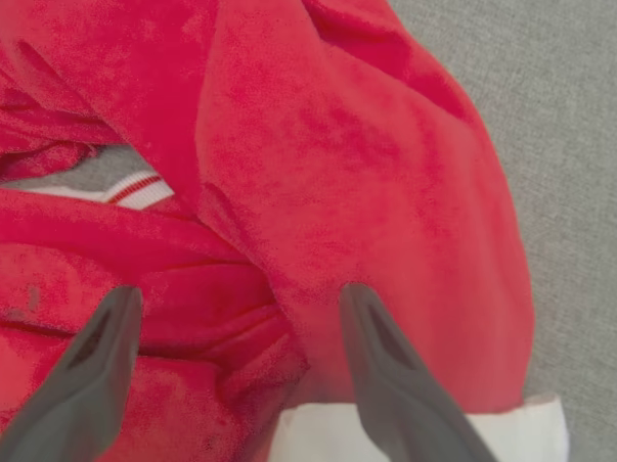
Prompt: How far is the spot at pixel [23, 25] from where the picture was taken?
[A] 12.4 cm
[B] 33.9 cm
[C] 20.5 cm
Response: A

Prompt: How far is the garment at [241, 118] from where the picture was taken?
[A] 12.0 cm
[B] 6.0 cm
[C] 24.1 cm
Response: A

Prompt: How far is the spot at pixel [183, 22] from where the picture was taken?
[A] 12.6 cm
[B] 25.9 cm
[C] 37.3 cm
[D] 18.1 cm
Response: A

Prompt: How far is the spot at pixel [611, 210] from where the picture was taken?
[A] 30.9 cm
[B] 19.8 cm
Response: B

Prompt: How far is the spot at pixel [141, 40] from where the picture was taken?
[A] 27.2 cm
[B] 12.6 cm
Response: B

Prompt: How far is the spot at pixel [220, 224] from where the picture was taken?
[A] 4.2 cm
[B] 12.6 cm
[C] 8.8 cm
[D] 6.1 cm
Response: B

